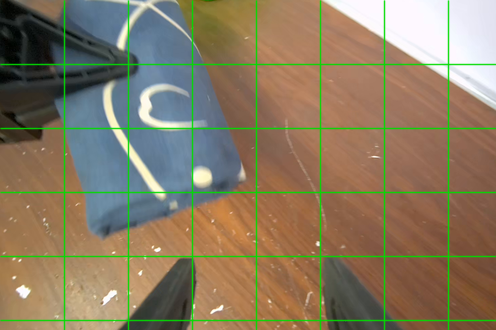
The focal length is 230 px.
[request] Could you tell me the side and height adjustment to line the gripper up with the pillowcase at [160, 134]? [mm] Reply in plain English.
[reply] 63 millimeters left and 21 millimeters up, roughly.
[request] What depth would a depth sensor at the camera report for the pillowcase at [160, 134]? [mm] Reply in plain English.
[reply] It's about 157 millimeters away.
